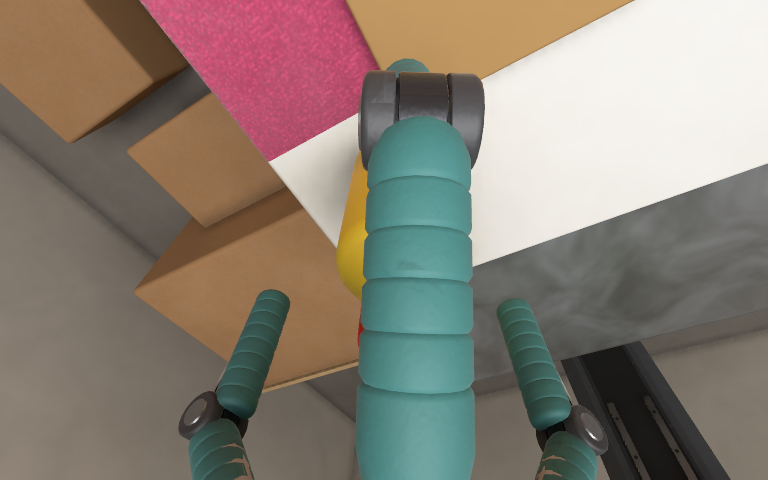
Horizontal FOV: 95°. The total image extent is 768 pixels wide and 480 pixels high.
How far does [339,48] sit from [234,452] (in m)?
0.178

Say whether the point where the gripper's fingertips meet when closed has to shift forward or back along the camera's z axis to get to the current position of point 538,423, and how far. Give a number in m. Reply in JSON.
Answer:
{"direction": "back", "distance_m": 0.021}

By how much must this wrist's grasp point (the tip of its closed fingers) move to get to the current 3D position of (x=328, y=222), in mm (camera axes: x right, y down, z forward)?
(-44, -16, 117)

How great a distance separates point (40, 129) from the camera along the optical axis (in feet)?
3.270

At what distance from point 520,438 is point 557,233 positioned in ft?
5.562

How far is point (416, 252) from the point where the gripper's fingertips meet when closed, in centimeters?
9.2

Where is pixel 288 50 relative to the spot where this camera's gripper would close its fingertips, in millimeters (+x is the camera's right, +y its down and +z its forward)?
(-54, -101, 50)

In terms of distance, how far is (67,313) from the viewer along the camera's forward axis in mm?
991

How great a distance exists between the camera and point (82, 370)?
0.974m

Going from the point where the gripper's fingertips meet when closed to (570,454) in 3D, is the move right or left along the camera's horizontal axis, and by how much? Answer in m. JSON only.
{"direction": "right", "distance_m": 0.047}

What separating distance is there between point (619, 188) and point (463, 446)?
243mm

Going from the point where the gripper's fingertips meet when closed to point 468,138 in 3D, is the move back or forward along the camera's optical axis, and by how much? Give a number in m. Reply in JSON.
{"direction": "back", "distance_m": 0.086}

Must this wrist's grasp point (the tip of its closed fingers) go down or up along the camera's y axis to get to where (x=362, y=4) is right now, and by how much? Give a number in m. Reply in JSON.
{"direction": "up", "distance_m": 0.113}

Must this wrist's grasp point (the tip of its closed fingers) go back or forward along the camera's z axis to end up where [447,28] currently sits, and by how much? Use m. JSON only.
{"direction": "forward", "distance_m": 0.037}

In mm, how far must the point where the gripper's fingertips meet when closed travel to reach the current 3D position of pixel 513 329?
54

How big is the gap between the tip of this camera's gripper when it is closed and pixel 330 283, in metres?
0.641

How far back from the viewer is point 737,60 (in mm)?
179

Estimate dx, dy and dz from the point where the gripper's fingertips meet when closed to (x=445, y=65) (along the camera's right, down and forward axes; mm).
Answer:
(26, -92, 47)

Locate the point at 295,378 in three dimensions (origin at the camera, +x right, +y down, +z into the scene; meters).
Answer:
(-0.248, 0.388, 0.984)

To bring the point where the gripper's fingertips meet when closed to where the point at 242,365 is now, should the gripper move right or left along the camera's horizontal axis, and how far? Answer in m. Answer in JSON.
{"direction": "left", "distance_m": 0.052}
